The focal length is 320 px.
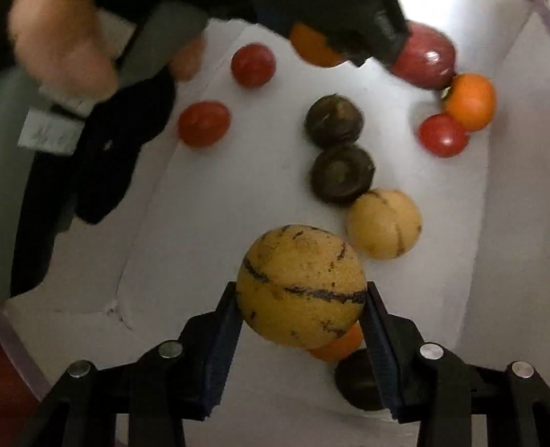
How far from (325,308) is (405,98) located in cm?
18.2

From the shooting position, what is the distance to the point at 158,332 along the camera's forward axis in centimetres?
19.1

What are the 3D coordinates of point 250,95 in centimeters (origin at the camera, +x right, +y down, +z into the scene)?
(-1.9, -9.7, 22.5)

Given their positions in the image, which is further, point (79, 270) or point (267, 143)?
point (267, 143)

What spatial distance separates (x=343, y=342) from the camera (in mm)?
162

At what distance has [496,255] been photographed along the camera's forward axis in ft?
0.50

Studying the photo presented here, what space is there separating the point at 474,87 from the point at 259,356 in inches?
8.91

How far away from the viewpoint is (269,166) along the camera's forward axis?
0.21 metres

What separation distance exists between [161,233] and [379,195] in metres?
0.14

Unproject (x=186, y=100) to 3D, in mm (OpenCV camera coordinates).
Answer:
(-69, -93, 220)

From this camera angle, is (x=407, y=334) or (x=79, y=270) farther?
(x=79, y=270)

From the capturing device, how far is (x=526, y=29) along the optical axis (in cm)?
13.2

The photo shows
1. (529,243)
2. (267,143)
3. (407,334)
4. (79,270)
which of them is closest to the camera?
(407,334)

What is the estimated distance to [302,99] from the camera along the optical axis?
0.22 m

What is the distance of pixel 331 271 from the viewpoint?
0.10 metres

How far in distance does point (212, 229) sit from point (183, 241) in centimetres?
2.2

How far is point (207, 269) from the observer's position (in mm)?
199

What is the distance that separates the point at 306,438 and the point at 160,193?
182mm

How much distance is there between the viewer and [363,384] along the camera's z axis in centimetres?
15.2

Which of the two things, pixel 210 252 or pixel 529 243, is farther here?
pixel 210 252

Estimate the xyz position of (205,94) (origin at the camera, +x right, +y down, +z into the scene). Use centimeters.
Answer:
(-5.6, -10.1, 23.0)

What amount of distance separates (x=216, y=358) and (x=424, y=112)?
21.2cm

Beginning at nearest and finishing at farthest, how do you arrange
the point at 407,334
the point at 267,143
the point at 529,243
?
the point at 407,334
the point at 529,243
the point at 267,143
